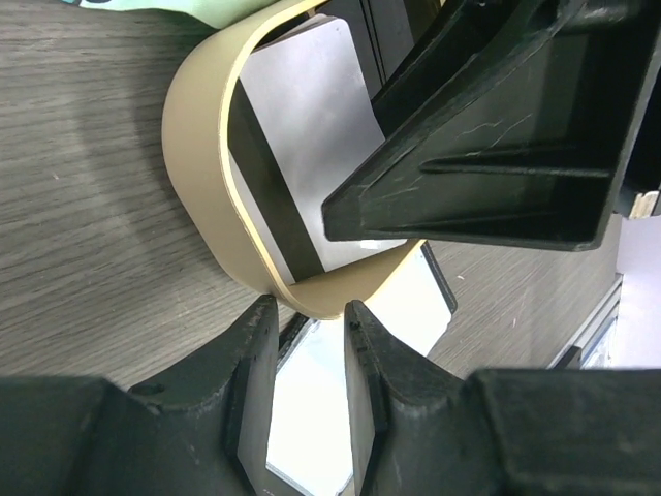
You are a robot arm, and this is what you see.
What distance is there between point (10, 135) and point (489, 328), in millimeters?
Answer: 339
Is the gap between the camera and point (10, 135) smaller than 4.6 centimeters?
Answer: no
